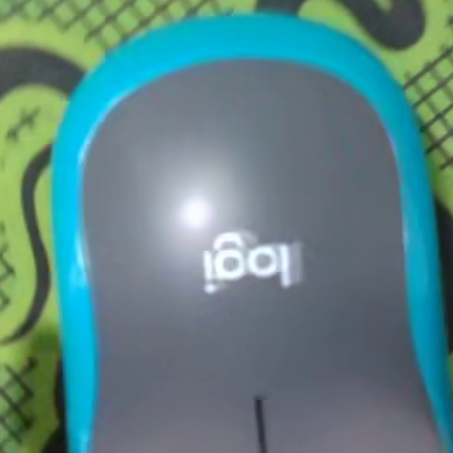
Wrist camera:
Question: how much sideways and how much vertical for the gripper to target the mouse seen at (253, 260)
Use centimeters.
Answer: 0.2 centimetres to the left / 2.2 centimetres up.

